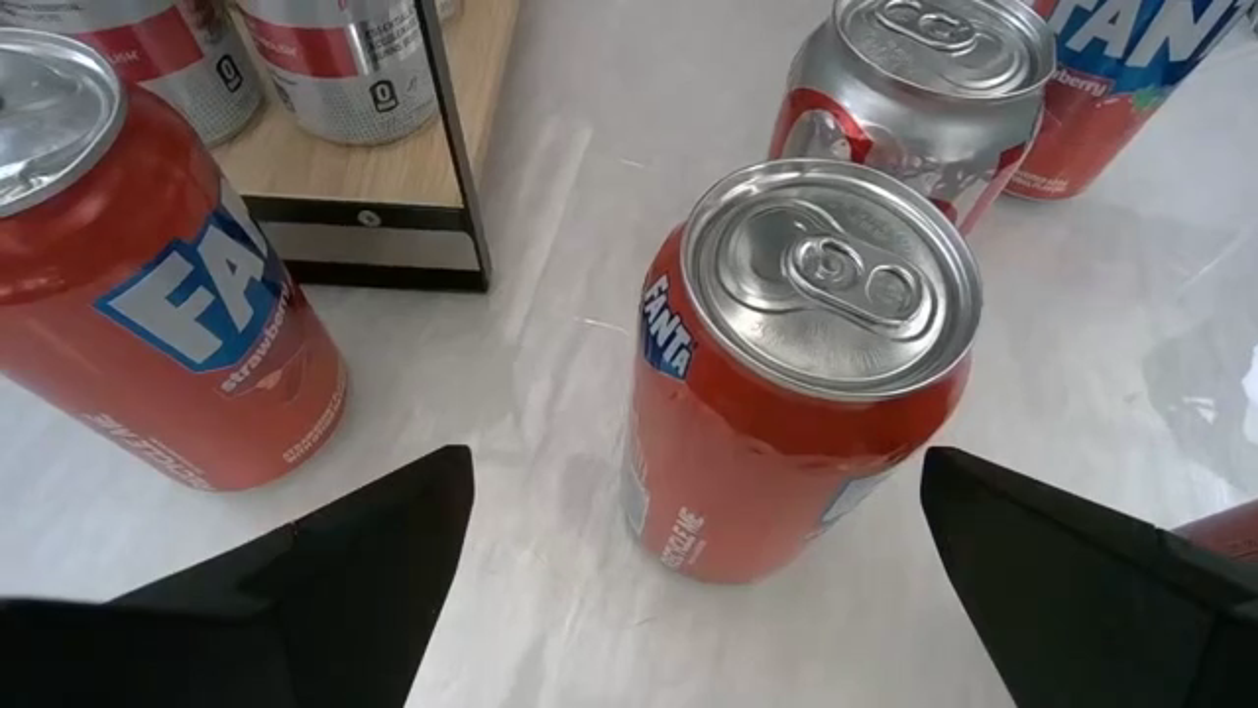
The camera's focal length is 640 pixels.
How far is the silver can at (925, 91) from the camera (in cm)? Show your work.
Physical size: about 5.9 cm
Endpoints: (805, 43), (1033, 134)
Size in the image = sqrt((1033 - 805)^2 + (134 - 43)^2) = 245 px
Distance = focal length * physical size / size in the image = 640 * 5.9 / 245 = 15.4 cm
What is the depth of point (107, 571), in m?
0.193
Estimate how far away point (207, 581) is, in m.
0.061
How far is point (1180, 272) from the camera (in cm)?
28.5
